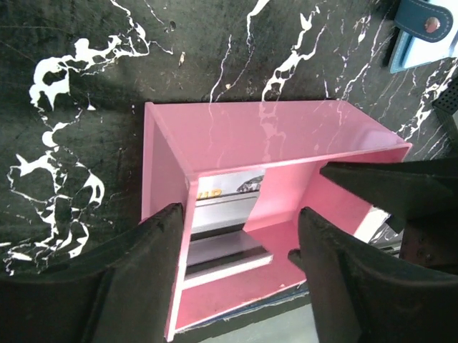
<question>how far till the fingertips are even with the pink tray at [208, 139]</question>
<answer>4 centimetres</answer>
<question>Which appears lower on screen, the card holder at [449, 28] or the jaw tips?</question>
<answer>the jaw tips</answer>
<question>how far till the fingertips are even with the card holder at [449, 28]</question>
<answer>11 centimetres</answer>
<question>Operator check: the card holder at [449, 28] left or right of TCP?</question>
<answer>right</answer>
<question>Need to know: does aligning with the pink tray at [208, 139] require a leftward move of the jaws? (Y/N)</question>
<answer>Y</answer>
